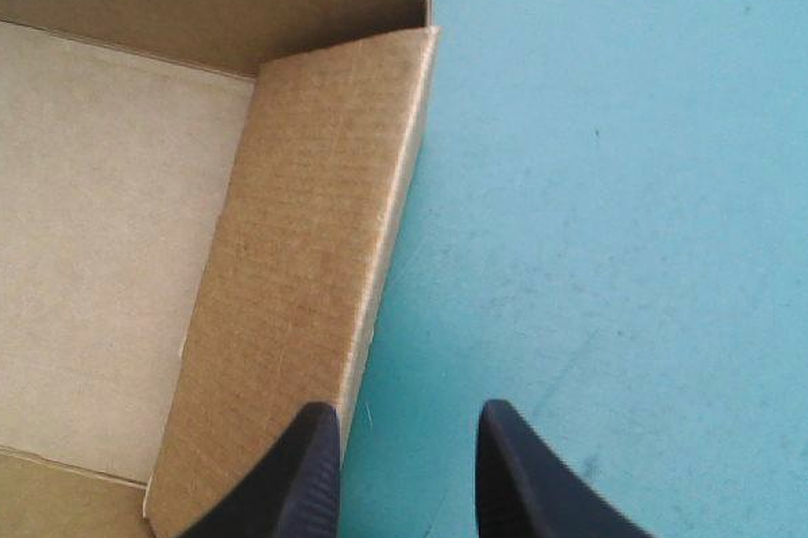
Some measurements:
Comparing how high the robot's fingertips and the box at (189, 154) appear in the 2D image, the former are lower.
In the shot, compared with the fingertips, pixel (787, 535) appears lower.
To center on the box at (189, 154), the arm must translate left.
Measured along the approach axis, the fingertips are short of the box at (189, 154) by 18.4 cm.
